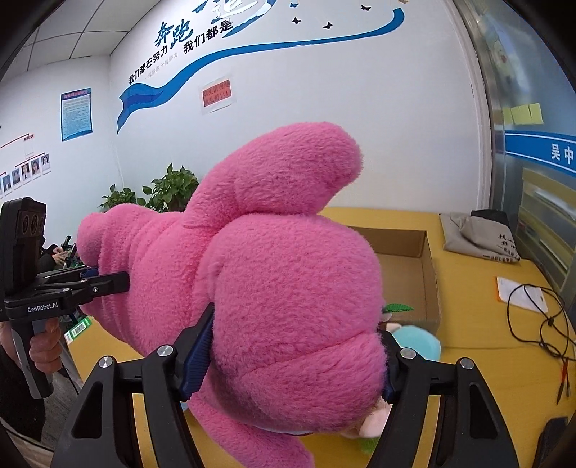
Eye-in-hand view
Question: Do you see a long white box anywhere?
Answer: Nope.

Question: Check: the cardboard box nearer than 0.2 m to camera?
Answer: Nope.

